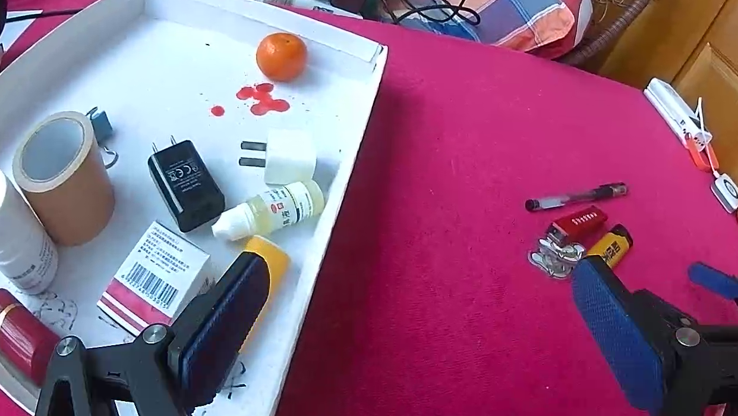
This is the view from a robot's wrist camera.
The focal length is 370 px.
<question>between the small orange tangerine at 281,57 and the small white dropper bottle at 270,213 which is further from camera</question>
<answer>the small orange tangerine</answer>
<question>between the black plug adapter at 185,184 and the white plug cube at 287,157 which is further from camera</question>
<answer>the white plug cube</answer>
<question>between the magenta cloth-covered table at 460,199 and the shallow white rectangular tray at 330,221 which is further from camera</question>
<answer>the magenta cloth-covered table</answer>
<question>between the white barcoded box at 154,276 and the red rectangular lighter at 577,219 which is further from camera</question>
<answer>the red rectangular lighter</answer>
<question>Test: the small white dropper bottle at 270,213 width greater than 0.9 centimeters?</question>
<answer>yes</answer>
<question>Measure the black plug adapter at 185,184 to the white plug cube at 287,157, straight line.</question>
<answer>about 5.9 centimeters</answer>
